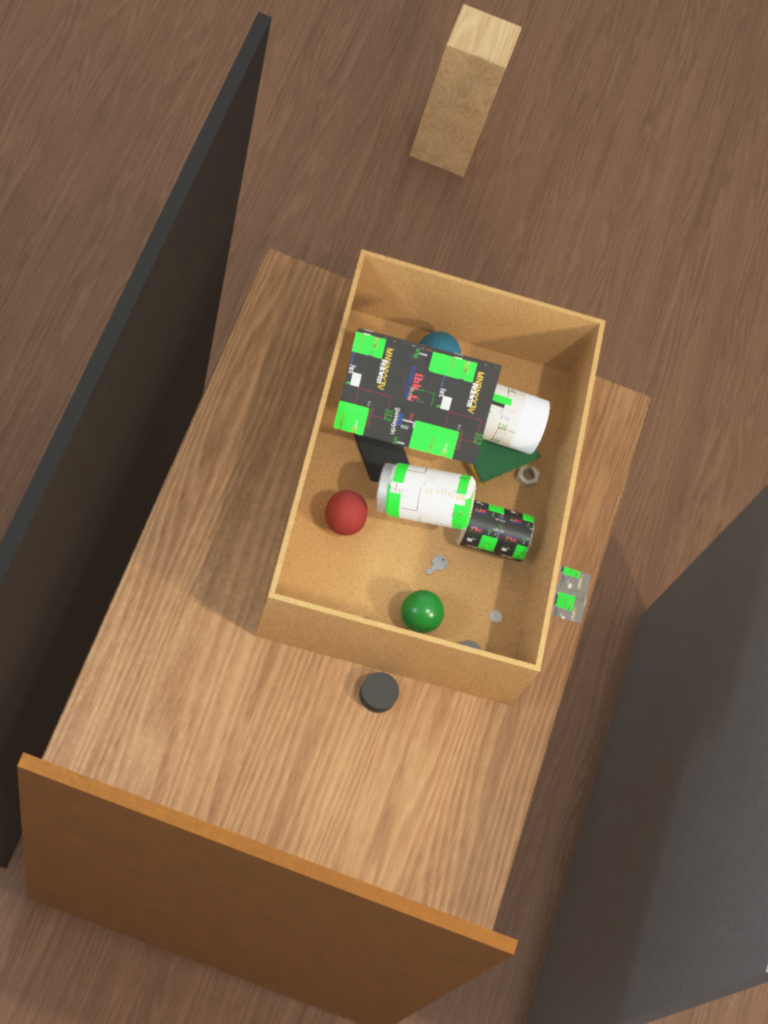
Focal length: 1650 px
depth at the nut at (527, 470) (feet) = 9
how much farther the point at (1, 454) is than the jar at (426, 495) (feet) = 3
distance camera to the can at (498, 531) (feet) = 8
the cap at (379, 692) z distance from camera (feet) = 8
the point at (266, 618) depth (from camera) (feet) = 8
